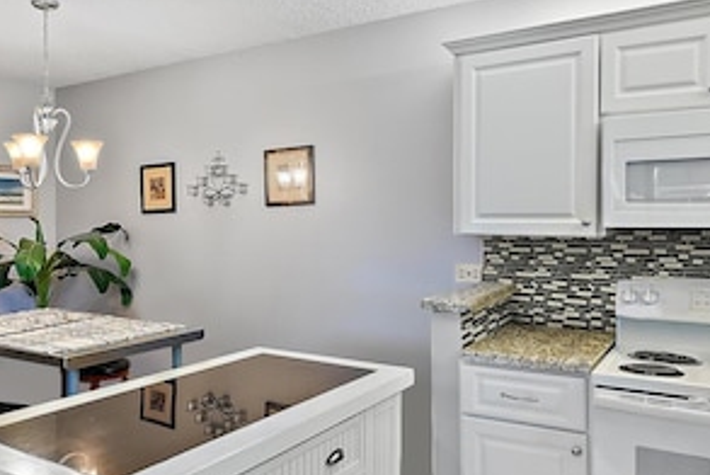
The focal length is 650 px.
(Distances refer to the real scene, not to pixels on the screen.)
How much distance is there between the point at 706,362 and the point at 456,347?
0.85 m

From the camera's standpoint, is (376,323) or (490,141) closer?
(490,141)

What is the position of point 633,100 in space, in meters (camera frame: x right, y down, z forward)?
(1.00, -0.50, 2.46)

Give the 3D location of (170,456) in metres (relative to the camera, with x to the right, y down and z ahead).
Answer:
(-0.40, 0.47, 1.36)

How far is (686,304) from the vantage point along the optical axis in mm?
2444

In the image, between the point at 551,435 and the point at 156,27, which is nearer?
the point at 551,435

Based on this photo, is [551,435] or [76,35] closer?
[551,435]

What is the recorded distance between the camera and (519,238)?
9.86ft

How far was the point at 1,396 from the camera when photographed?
435 centimetres

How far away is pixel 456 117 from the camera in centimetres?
275

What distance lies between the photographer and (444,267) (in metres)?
3.17

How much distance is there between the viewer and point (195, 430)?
5.07 feet

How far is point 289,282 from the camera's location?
3618mm

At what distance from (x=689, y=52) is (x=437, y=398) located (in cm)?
153

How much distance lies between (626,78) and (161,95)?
2.82m

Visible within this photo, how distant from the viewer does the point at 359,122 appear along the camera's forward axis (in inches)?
133

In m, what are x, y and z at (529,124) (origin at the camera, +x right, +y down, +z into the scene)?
(0.67, -0.44, 2.62)

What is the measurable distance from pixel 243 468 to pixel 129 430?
0.33 m

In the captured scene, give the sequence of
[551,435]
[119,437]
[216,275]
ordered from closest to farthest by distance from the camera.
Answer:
1. [119,437]
2. [551,435]
3. [216,275]

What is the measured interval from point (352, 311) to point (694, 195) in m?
1.66

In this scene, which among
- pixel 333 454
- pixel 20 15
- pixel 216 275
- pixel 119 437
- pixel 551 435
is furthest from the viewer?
pixel 216 275

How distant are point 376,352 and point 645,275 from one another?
1.29 m

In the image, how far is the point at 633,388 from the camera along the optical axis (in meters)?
2.15
